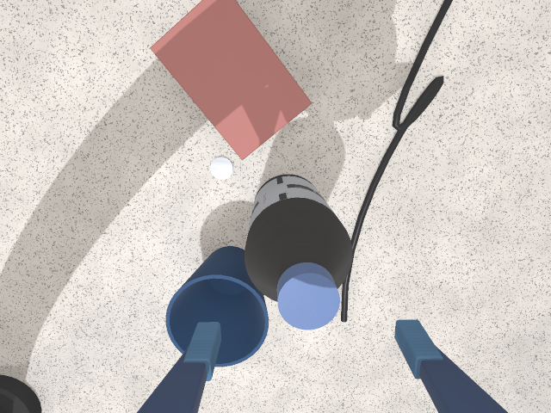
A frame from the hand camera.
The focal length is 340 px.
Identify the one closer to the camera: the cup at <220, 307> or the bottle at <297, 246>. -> the bottle
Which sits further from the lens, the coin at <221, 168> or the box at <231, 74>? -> the coin
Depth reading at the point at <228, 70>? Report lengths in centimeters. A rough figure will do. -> 27cm
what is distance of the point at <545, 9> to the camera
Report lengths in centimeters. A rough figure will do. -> 31cm
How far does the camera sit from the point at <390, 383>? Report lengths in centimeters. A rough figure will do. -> 40cm
